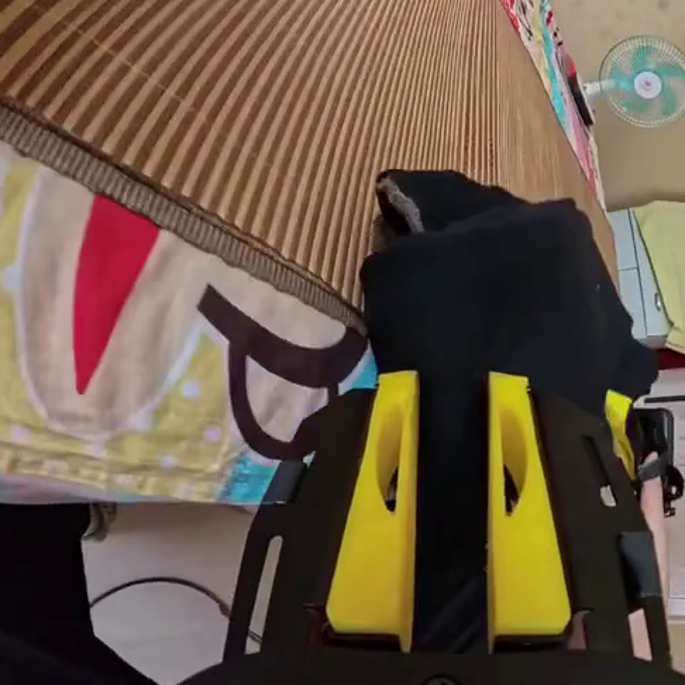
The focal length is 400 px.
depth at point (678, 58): 99cm
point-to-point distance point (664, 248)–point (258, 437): 281cm
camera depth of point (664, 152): 170cm
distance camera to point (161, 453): 17cm
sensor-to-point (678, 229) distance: 193cm
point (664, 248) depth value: 196cm
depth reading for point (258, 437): 20cm
